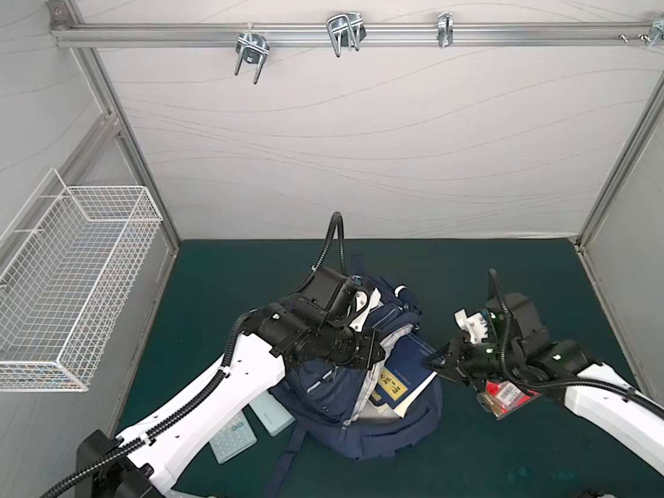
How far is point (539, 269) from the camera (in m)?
1.20
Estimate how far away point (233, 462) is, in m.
0.85
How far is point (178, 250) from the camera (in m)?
1.24
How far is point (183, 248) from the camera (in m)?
1.25
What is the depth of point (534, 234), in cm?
126.8
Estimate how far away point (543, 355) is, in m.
0.60
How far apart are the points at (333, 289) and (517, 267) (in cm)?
77.7
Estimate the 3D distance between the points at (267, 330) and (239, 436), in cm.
43.6
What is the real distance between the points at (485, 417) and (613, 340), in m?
0.40
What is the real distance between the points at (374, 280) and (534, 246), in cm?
51.4
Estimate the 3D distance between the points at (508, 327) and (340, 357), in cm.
24.9
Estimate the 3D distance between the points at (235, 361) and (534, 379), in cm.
38.9
